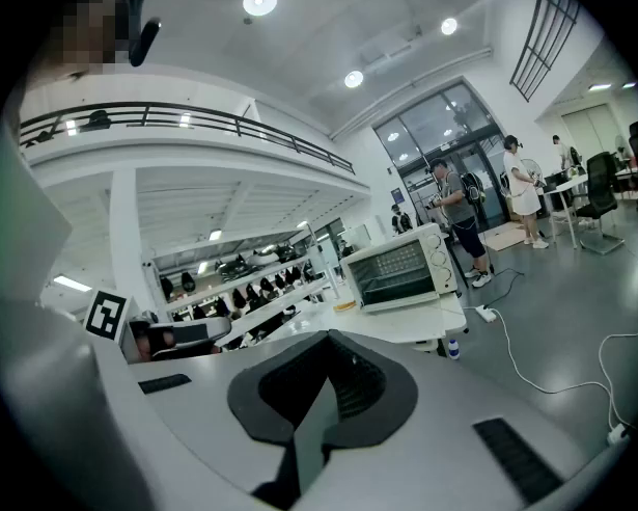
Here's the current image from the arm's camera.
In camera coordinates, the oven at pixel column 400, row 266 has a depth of 0.76 m.
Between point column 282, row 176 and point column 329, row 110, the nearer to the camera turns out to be point column 282, row 176.
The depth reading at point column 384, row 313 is 0.58 m.
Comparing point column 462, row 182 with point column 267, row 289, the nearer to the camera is point column 462, row 182.
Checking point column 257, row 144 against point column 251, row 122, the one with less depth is point column 257, row 144.
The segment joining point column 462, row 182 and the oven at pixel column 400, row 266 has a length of 1.56 m.
